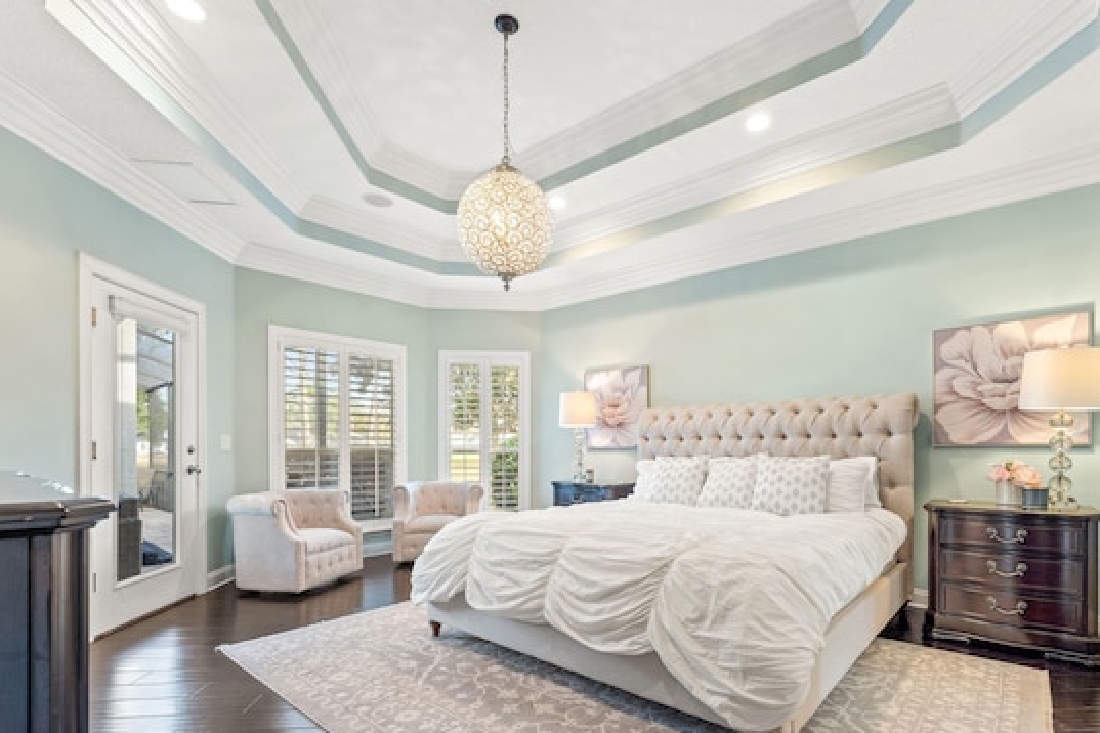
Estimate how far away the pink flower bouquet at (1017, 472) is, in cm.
329.1
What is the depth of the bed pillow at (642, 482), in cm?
463.3
